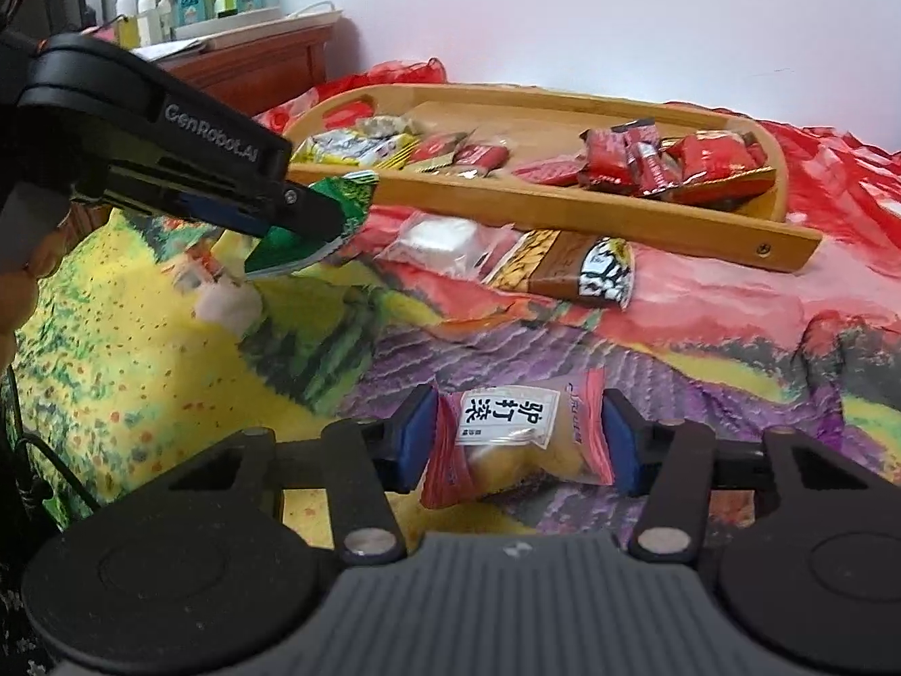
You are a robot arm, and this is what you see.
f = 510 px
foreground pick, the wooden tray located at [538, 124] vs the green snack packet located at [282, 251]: green snack packet
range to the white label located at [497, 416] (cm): 13.2
